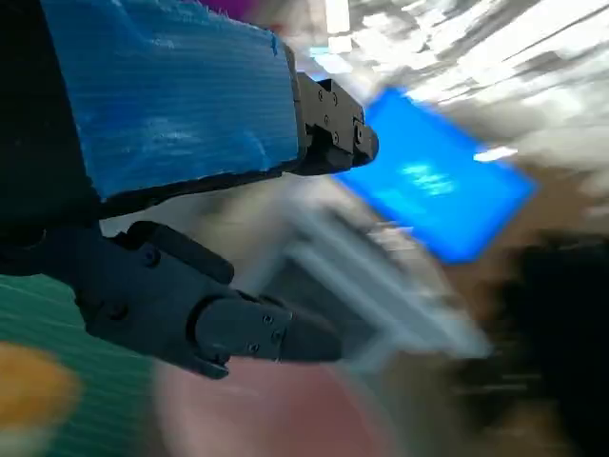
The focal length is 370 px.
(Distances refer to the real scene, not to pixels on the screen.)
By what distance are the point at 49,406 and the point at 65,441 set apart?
2.5cm

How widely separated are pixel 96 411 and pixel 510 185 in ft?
4.073

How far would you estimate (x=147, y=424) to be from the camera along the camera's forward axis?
27.1cm

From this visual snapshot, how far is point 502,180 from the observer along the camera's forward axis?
3.827 feet

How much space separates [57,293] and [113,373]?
0.279 feet

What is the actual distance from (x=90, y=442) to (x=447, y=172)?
45.27 inches

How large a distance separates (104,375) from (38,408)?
51 mm

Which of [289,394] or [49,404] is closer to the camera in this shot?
[49,404]

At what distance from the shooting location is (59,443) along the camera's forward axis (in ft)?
0.733

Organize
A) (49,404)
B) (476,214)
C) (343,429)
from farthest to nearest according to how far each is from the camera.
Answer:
(476,214)
(343,429)
(49,404)

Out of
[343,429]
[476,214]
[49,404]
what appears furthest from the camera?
[476,214]

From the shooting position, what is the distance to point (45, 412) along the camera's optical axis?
23.1 centimetres

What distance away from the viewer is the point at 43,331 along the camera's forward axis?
27.3cm

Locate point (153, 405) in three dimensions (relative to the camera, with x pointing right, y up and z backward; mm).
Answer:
(-116, -135, -288)

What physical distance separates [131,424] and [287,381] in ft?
0.434

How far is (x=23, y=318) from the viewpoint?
270 millimetres

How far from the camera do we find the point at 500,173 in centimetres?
116.3

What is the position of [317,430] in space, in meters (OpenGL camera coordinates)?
(0.013, -0.178, -0.330)

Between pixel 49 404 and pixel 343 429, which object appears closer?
pixel 49 404

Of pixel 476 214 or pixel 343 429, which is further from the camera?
pixel 476 214

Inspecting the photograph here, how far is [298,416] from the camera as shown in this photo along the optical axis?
33.6 centimetres

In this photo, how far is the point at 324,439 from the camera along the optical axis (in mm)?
324

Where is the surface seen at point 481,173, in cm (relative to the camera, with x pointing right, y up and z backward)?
(56.1, 17.9, -116.5)
